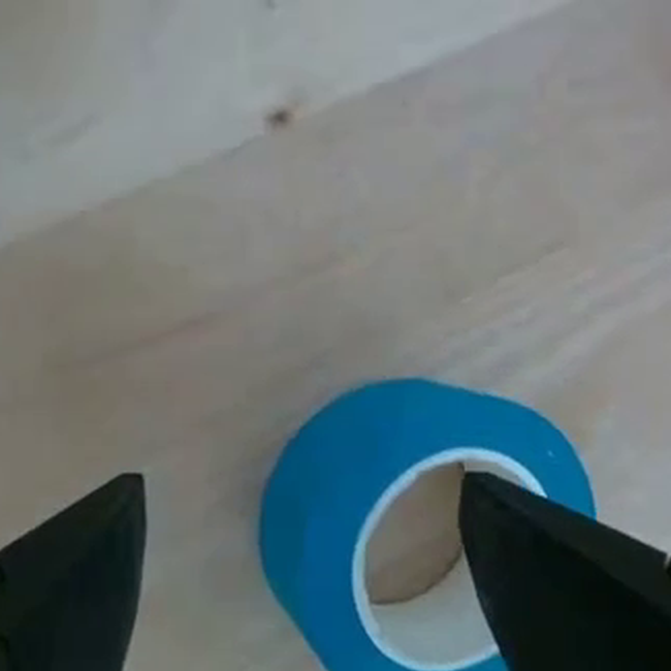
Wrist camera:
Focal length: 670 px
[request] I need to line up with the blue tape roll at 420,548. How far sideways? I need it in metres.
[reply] 0.03 m to the right to line up with the blue tape roll at 420,548.
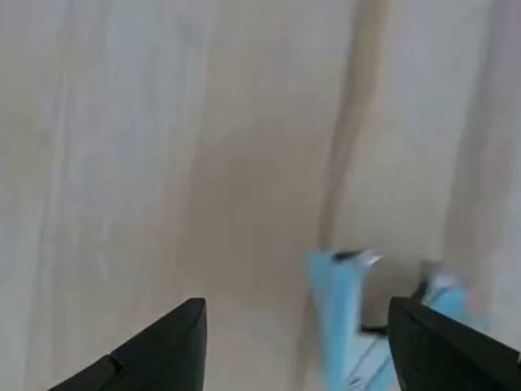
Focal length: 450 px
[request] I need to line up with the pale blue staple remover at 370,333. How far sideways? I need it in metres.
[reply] 0.03 m to the right to line up with the pale blue staple remover at 370,333.
